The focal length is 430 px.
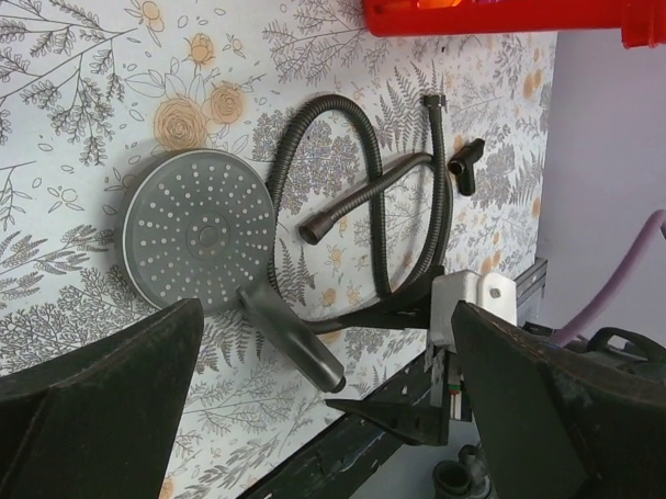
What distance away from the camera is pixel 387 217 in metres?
0.49

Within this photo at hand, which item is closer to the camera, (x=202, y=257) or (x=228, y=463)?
(x=202, y=257)

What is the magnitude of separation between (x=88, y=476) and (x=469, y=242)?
24.61 inches

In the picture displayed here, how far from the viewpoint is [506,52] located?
2.042 feet

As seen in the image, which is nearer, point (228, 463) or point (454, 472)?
point (228, 463)

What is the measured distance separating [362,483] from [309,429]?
0.550 feet

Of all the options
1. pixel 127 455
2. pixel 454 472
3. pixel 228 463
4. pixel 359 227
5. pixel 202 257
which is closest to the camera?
pixel 127 455

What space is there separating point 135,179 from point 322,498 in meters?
0.42

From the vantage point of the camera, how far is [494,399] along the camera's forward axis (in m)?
0.11

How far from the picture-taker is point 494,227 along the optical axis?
27.87 inches

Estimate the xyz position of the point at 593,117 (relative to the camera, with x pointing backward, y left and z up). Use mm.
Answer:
(-784, -475, 240)

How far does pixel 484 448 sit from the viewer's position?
118 mm

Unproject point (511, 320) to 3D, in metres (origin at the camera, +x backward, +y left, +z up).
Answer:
(-0.238, -0.100, -0.040)

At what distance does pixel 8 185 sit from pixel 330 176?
253 millimetres

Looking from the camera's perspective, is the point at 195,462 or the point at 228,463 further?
the point at 228,463

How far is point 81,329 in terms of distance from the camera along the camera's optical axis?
0.27 m

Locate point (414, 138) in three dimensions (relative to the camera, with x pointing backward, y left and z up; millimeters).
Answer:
(-498, -93, 127)

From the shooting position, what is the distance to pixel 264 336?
0.36 meters

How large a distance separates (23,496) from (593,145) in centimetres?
93.3

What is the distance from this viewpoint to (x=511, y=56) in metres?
0.64

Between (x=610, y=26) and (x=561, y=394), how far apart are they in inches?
10.64

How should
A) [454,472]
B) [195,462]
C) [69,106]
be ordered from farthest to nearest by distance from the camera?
[454,472] → [195,462] → [69,106]

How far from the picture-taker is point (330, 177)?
0.41m
